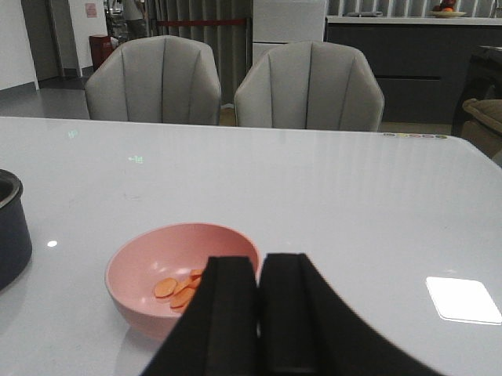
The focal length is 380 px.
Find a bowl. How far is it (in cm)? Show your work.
Location: (168, 251)
Opposite edges: (117, 309), (234, 229)
Span in pixels = √((234 − 117)² + (309 − 229)²) = 142 px
True span ≈ 13.2 cm
Depth = focal length × true span ÷ span in pixels = 380 × 13.2 ÷ 142 = 35.3 cm
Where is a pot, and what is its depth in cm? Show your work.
Location: (14, 235)
Opposite edges: (16, 176), (16, 276)
Span in pixels = 276 − 176 = 100 px
True span ≈ 10.6 cm
Depth = focal length × true span ÷ span in pixels = 380 × 10.6 ÷ 100 = 40.3 cm
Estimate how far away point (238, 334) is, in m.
0.079
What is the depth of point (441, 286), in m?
0.397
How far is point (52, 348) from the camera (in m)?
0.324
